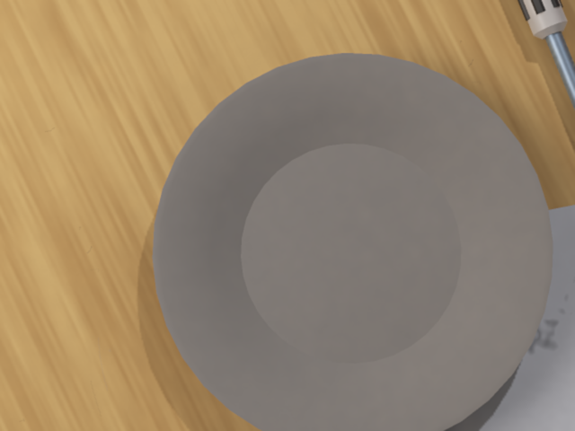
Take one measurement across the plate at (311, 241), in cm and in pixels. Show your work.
Physical size ≈ 17.1 cm
Edge pixels: (154, 241), (552, 241)
Apparent size = 552 − 154 = 398 px
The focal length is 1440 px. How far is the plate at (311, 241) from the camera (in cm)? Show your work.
Depth = focal length × physical size ÷ apparent size = 1440 × 17.1 ÷ 398 = 61.9 cm
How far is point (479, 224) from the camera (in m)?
0.632
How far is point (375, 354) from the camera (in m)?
0.631
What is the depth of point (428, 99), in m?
0.628
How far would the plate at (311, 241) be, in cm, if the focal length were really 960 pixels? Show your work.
Depth = focal length × physical size ÷ apparent size = 960 × 17.1 ÷ 398 = 41.2 cm
